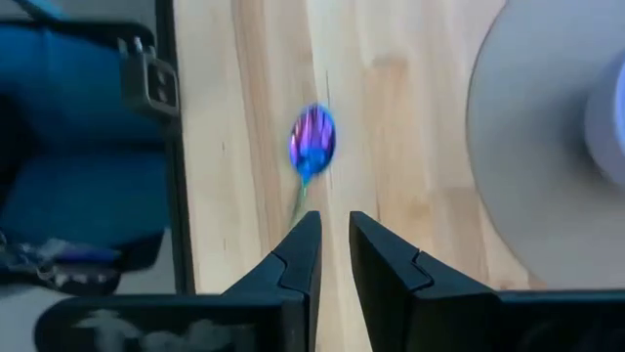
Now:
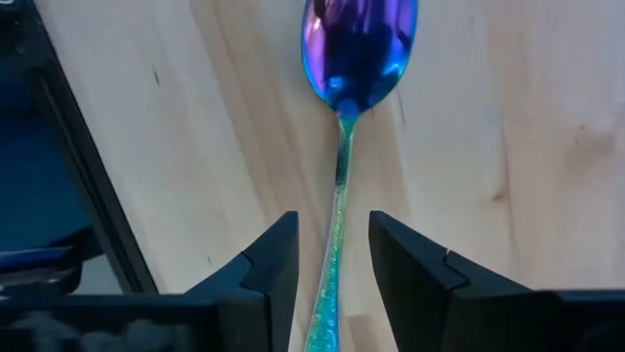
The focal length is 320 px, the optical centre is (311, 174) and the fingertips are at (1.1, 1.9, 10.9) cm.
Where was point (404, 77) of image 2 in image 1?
[333, 161]
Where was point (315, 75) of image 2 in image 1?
[292, 154]
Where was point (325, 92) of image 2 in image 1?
[296, 163]
